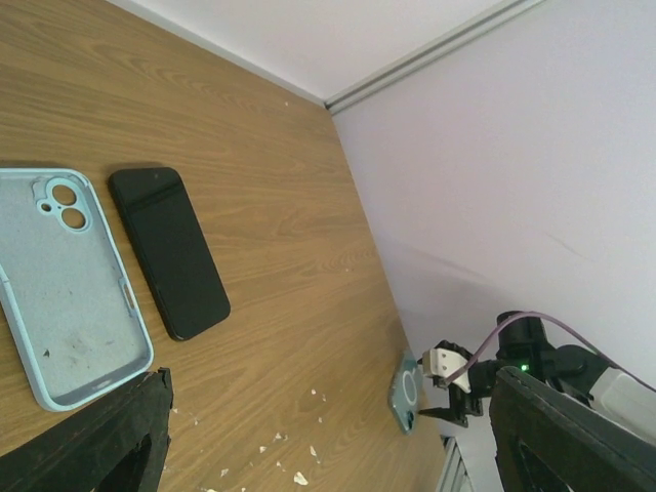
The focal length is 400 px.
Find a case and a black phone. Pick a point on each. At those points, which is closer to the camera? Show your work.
Case: at (69, 304), depth ≈ 25.7 cm
Black phone: at (151, 199), depth ≈ 33.4 cm
Depths: 25.7 < 33.4
Closer: case
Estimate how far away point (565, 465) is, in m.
0.066
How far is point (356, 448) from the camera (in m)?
0.498
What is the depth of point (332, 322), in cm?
54.6
